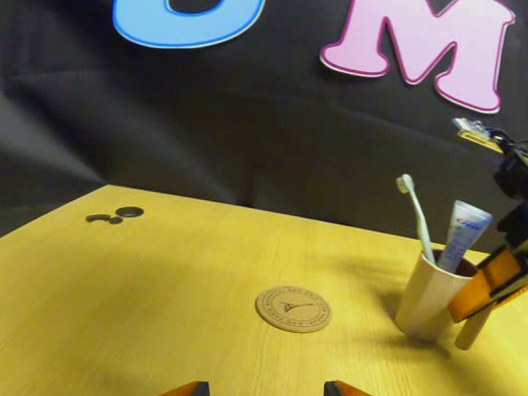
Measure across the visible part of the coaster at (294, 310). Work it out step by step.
True size: about 9.3 cm
Edge pixels: (256, 300), (330, 318)
Size in pixels = sqrt((330 - 256)^2 + (318 - 300)^2) = 76 px
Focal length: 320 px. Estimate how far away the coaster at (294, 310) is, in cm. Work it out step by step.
Distance from the camera = focal length * true size / size in pixels = 320 * 9.3 / 76 = 39.2 cm
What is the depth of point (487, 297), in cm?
26.9
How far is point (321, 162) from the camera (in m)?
0.62
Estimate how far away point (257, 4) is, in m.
0.42
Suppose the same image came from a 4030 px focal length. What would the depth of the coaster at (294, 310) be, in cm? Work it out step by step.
Distance from the camera = focal length * true size / size in pixels = 4030 * 9.3 / 76 = 493.1 cm
